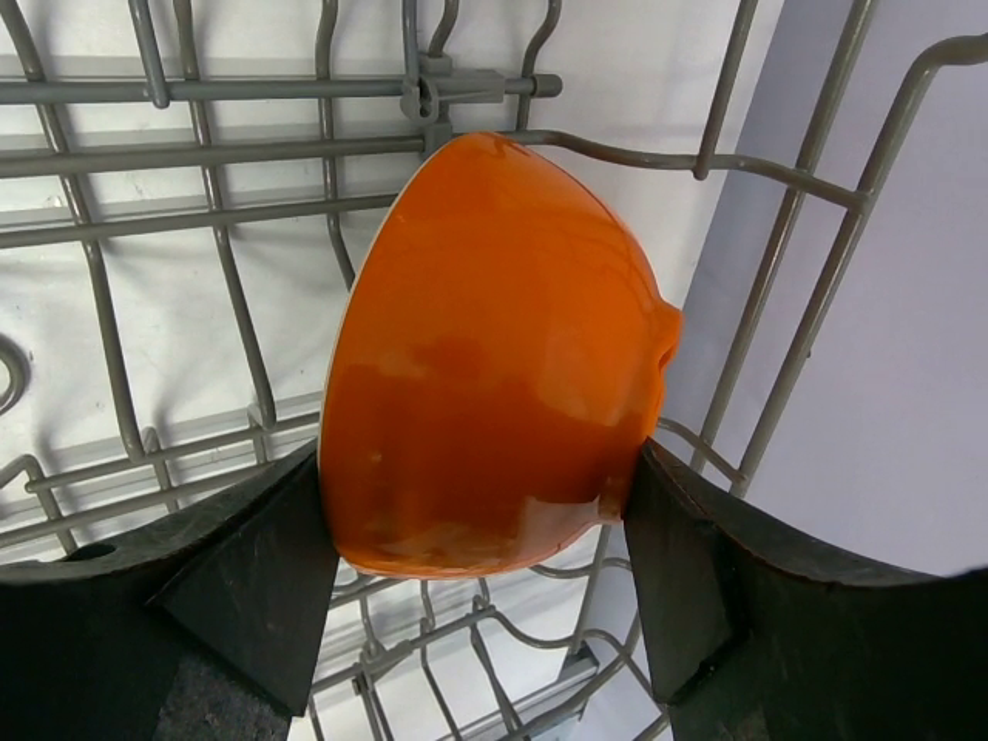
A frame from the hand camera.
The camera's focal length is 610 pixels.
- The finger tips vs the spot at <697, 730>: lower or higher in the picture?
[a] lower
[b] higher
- [b] higher
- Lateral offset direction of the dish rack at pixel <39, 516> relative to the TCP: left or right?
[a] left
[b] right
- [a] left
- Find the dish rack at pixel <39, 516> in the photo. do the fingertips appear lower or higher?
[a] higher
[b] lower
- [a] higher
